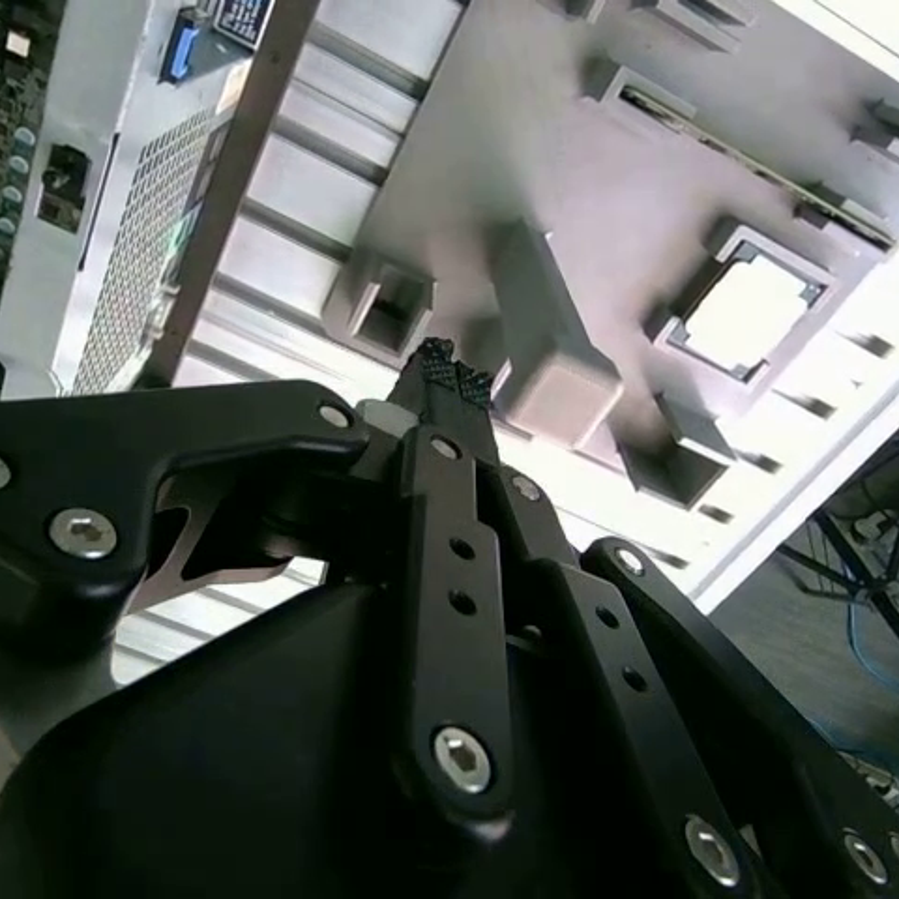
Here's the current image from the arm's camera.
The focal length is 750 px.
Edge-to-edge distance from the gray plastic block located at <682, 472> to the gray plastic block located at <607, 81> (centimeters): 12.6
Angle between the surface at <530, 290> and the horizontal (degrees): 87
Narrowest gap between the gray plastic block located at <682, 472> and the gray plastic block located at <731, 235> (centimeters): 7.1
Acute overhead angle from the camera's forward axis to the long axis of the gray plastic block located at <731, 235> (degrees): 73
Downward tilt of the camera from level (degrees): 55
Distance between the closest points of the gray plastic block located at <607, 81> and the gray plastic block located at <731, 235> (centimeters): 5.2
